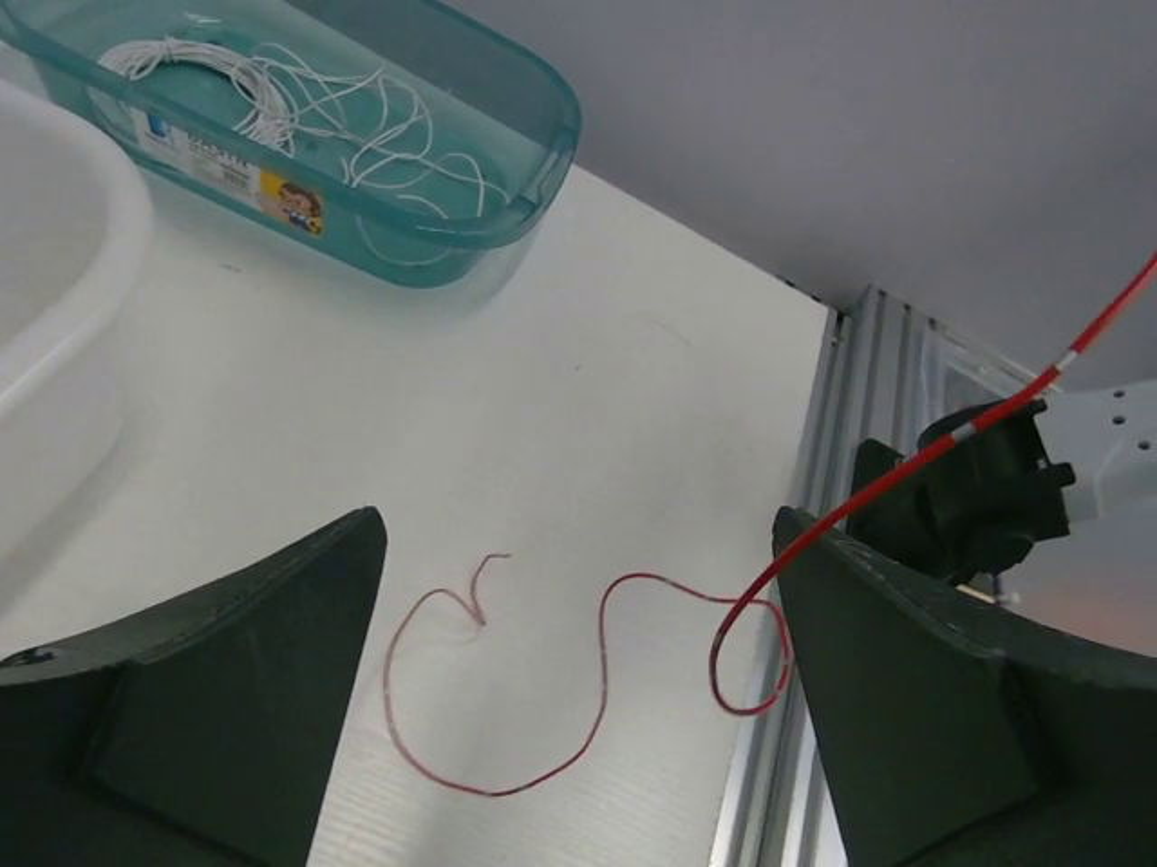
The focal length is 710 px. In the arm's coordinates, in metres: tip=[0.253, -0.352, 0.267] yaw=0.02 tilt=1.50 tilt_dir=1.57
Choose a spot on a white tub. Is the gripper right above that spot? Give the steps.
White tub: at (75, 197)
Where the gripper would land: (416, 762)
Offset right in the picture ~ -0.190 m
Offset up in the picture ~ 0.191 m
Picture right, in the arm's axes = (cos(yaw), sin(yaw)) = (cos(0.02), sin(0.02)) = (1.000, 0.020)
Picture up, in the arm's axes = (-sin(yaw), cos(yaw)) = (-0.020, 1.000)
Move = offset right * picture right + offset up * picture up = -0.190 * (1.000, 0.020) + 0.191 * (-0.020, 1.000) = (-0.194, 0.187) m
Target = tip + move = (0.253, -0.352) + (-0.194, 0.187) = (0.059, -0.165) m
Distance to move = sqrt((-0.194)**2 + 0.187**2) = 0.269 m
Lined up (within 0.02 m)? 0.269 >= 0.02, so no
